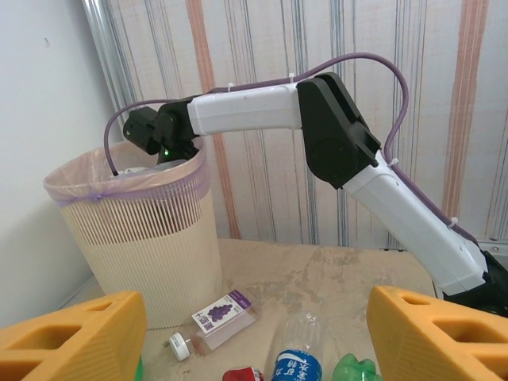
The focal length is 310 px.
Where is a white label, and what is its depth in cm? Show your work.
Pixel: (221, 311)
Edges: (198, 325), (236, 302)
Span in pixels = sqrt((236 - 198)**2 + (325 - 302)**2) = 44 px
Real span ~ 7.4 cm
Distance = focal length * real span / span in pixels = 310 * 7.4 / 44 = 52.1 cm
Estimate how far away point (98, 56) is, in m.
0.814
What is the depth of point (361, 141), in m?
0.372
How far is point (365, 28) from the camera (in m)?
0.582
